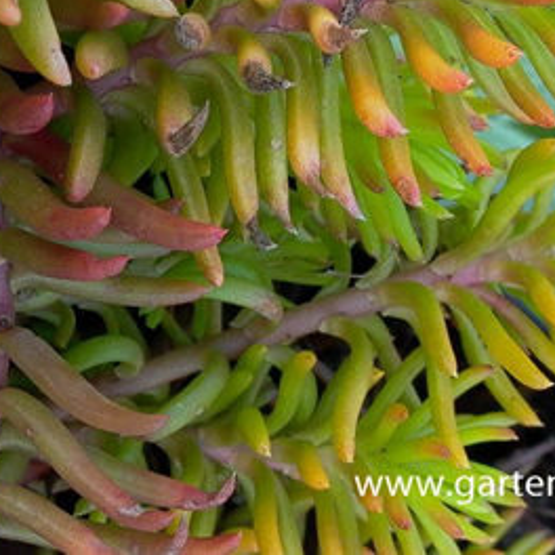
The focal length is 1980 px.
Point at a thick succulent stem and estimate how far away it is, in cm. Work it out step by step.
Location: (284, 329)
Edge pixels: (99, 387), (499, 253)
Size in the image = √((499 − 99)² + (387 − 253)²) = 422 px
Real size ≈ 3.9 cm
Distance from the camera = focal length × real size ÷ size in the image = 1980 × 3.9 ÷ 422 = 18.3 cm
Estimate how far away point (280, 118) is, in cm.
16.0
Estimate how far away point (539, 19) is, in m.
0.162
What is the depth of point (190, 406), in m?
0.175
